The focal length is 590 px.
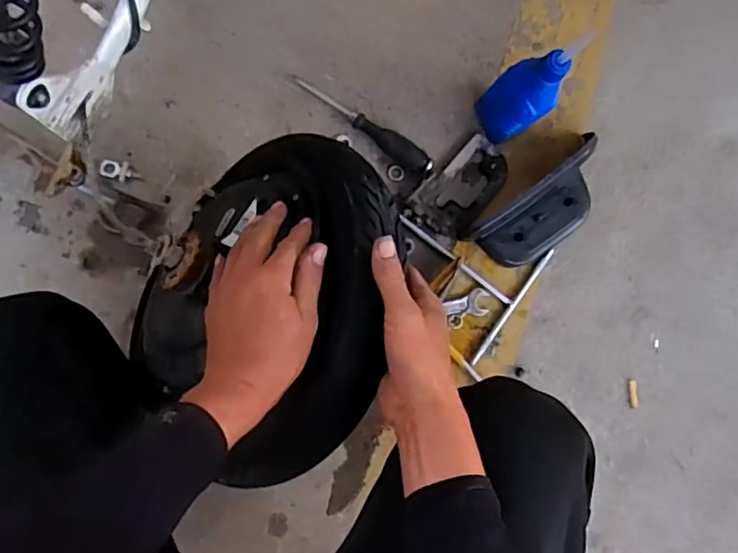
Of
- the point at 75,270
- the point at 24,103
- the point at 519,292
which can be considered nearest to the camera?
the point at 24,103

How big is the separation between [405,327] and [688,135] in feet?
1.988

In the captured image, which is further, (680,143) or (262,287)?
(680,143)

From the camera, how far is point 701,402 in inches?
31.73

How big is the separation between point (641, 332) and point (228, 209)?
57.2 cm

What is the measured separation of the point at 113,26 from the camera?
48.1cm

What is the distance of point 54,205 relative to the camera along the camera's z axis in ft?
2.311

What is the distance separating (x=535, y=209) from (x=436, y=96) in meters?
0.198

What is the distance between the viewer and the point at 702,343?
0.806m

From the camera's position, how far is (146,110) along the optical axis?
731 mm

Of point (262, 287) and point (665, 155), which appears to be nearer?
point (262, 287)

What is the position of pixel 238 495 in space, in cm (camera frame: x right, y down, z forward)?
(-15.8, 26.5, 71.7)

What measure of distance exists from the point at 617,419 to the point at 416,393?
48.4 centimetres

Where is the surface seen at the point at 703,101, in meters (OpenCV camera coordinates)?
(0.454, -0.237, 0.805)

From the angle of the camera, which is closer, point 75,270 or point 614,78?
point 75,270

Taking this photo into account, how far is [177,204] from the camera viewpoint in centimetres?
73.0

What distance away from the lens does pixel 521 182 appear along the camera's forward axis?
2.568 feet

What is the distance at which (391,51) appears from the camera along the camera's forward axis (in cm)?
77.7

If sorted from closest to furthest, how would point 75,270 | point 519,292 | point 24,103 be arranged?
point 24,103
point 75,270
point 519,292

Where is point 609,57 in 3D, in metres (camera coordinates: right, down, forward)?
(0.330, -0.301, 0.814)

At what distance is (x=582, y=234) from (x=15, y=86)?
0.651 m

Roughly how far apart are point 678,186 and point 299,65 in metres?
0.530

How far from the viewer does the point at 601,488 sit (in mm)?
777
